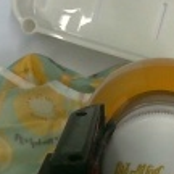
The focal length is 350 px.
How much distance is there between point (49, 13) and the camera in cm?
36.5

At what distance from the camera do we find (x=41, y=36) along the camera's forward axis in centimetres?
37.3

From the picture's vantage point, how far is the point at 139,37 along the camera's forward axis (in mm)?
346

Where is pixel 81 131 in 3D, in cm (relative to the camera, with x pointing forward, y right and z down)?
(9.2, -0.1, 1.2)

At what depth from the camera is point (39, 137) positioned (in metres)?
0.27

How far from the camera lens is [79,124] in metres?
0.10

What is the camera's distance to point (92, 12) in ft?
1.17

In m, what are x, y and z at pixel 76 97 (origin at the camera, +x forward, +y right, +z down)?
(0.255, -0.007, 0.008)

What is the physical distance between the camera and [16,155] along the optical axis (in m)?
0.28

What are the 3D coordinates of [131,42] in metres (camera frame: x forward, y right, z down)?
(0.348, 0.045, -0.043)

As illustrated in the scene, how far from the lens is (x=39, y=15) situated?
364 millimetres

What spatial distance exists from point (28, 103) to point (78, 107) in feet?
0.13

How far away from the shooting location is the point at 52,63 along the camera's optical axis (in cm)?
30.1
